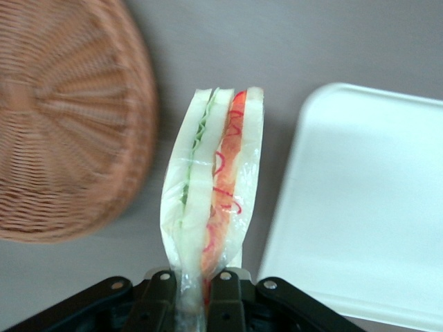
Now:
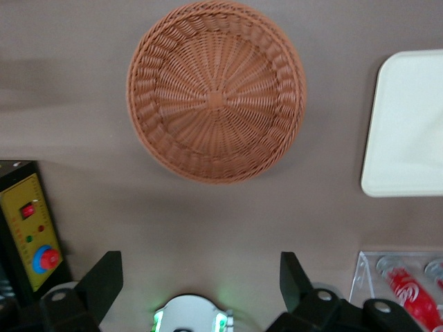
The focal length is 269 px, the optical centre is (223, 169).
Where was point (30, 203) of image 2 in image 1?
out of view
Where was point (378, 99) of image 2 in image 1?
[296, 154]
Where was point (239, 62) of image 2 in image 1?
[58, 38]
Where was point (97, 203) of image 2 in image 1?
out of view
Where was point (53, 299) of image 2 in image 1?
on the gripper
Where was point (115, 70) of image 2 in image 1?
out of view
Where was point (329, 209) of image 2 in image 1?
hidden
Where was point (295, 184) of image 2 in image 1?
[157, 257]
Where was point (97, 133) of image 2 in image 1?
out of view
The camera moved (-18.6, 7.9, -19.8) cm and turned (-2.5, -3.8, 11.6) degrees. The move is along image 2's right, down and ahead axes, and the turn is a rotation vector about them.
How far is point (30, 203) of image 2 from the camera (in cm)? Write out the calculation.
Match in image 1: out of view, so can't triangulate
Depth ≈ 54.0 cm
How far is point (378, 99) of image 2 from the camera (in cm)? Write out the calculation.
Match in image 1: (296, 154)
Lens distortion: small
Without the rotation = (296, 154) rotated by (2.5, 3.8, -11.6) degrees = (310, 125)
Parallax in x = 310 - 378 = -68 px
Pixels from centre = 310 - 223 = 87 px
Depth = (focal length * move right - pixels from centre * move ahead) / parallax = (269 * (-18.6) - 87 * (-19.8)) / (-68) = (-5003.4 - (-1722.6)) / (-68) = -3280.8 / (-68) = 48.2 cm
